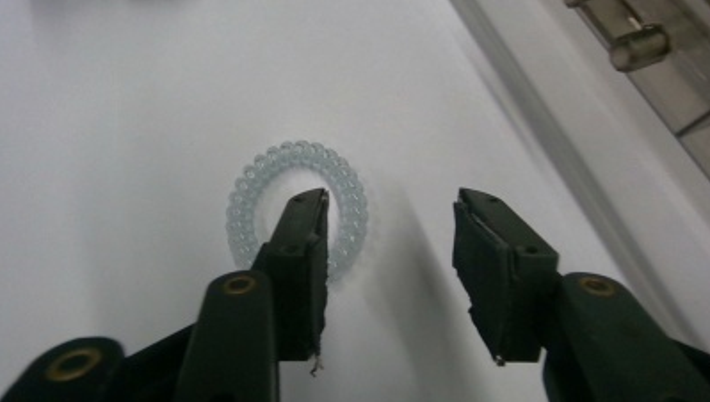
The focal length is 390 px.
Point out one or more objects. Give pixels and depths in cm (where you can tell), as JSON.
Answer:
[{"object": "clear coiled ring", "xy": [353, 207]}, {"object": "small knob", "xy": [639, 47], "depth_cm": 10.0}]

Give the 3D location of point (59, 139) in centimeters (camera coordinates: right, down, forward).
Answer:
(-11.6, -2.4, 15.2)

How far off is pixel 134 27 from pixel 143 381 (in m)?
0.17

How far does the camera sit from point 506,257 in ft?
0.24

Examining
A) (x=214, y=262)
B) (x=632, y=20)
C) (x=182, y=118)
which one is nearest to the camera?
(x=632, y=20)

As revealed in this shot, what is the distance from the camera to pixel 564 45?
159 millimetres

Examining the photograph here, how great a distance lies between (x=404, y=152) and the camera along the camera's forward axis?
14.5 cm

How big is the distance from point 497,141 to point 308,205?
0.09 m

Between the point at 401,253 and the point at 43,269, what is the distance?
12.5 cm

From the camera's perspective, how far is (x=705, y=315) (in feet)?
0.40

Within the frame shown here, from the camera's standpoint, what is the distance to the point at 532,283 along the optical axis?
0.07 m

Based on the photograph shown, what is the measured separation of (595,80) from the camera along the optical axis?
0.501 ft

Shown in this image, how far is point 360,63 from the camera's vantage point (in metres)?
0.16

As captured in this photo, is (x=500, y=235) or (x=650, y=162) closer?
(x=500, y=235)

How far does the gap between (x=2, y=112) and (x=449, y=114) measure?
0.18 metres

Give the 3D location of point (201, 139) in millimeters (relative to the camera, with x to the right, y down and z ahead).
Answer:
(-59, -24, 150)

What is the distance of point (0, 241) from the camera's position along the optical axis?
13.9 cm

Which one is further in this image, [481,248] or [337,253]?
[337,253]
